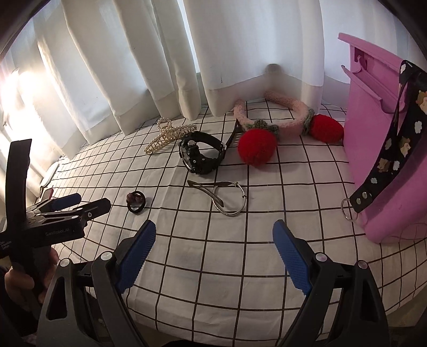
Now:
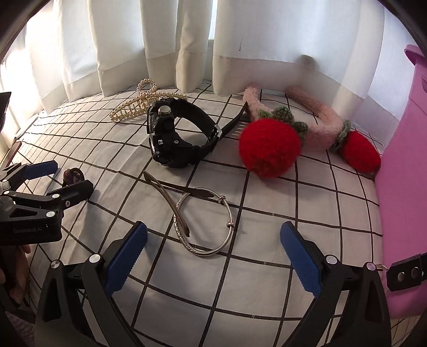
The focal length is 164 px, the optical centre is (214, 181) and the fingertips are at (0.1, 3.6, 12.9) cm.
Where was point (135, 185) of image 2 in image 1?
[183, 190]
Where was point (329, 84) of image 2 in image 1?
[294, 81]
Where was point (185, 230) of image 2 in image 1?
[220, 205]
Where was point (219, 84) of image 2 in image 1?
[214, 108]
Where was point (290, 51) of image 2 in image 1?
[258, 67]
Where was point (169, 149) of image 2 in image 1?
[200, 164]
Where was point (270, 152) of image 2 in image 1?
[257, 151]
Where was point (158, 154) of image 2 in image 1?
[194, 168]
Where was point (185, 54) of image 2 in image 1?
[184, 92]
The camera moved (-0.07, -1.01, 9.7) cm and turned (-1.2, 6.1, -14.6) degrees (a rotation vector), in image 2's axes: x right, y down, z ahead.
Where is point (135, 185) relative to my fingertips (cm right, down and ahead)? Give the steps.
Match in image 1: (183, 190)
Lens distortion: too large to triangulate
Depth ≈ 13.4 cm
Right of the camera ≈ -7.0 cm
Down from the camera ≈ 0.4 cm
Offset = (right, down, depth) − fingertips = (-7.0, 0.4, 13.4) − (0.1, 3.6, 12.9) = (-7.1, -3.2, 0.5) cm
Between the fingers? no
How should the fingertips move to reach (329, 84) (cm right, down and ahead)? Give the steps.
Match in image 1: (294, 81)
Lens distortion: too large to triangulate
Depth ≈ 17.3 cm
Right of the camera ≈ 17.9 cm
Down from the camera ≈ -14.9 cm
Offset = (right, down, depth) − fingertips = (17.9, -14.9, 17.3) − (0.1, 3.6, 12.9) = (17.8, -18.5, 4.4) cm
Between the fingers? no
